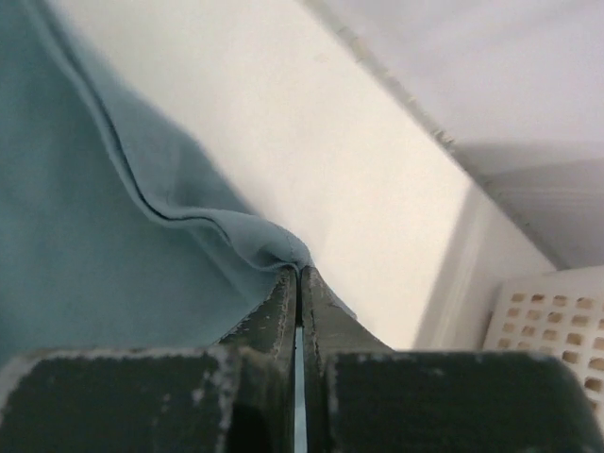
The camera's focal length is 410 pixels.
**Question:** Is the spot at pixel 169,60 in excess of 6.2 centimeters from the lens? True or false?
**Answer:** True

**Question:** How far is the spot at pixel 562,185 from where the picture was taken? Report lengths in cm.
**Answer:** 26.6

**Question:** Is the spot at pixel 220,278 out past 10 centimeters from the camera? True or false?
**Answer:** True

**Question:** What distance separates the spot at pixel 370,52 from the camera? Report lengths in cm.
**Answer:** 20.3

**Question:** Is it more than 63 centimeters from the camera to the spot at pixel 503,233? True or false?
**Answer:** False

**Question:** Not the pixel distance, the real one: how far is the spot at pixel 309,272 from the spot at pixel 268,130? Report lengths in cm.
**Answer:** 6.6

